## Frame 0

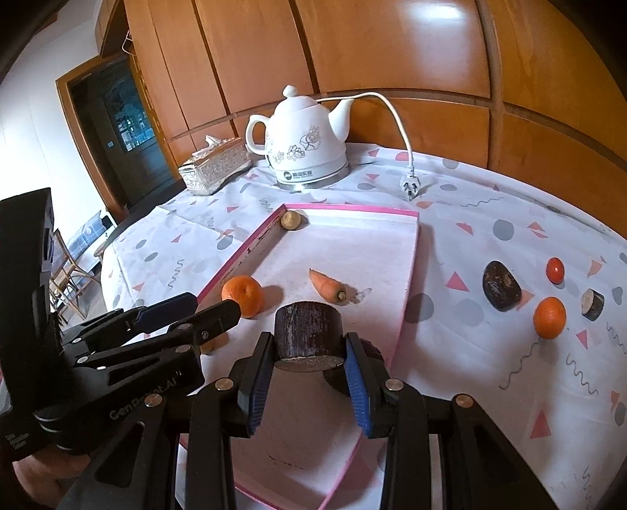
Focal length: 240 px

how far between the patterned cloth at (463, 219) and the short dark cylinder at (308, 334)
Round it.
about 11 inches
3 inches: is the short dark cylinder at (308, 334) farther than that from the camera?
yes
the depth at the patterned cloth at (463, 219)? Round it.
about 11 inches
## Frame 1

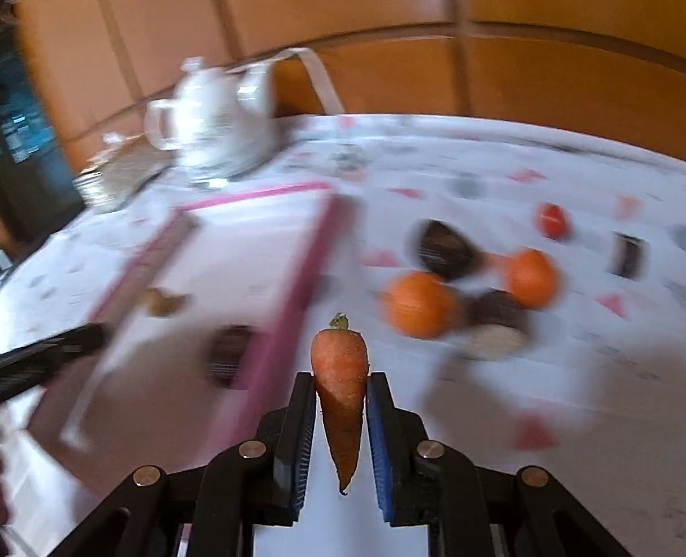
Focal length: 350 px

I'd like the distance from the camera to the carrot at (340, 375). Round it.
about 5 inches
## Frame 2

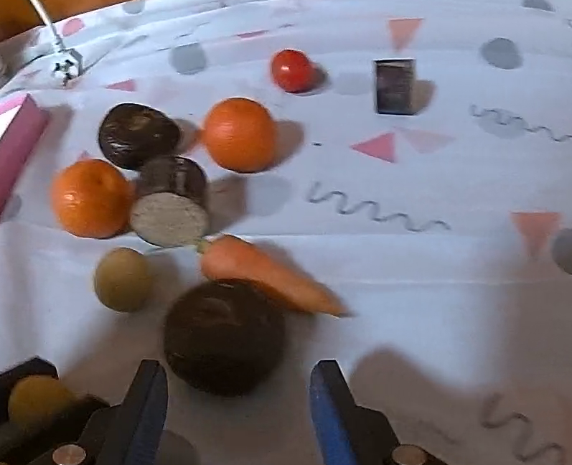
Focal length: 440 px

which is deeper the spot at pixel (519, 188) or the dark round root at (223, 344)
the spot at pixel (519, 188)
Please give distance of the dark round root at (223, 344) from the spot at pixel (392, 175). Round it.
about 5 inches
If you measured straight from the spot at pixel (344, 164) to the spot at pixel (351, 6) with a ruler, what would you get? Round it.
about 9 inches
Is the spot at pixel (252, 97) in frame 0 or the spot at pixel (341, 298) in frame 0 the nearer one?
the spot at pixel (341, 298) in frame 0
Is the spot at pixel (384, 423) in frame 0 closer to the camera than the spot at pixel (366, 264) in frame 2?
yes
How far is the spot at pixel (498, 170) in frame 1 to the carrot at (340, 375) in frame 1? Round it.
about 13 inches
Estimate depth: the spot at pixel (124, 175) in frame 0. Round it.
about 119 inches
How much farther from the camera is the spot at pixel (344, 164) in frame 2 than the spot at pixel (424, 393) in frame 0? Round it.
3 inches
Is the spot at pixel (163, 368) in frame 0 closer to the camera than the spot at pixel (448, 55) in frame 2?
yes
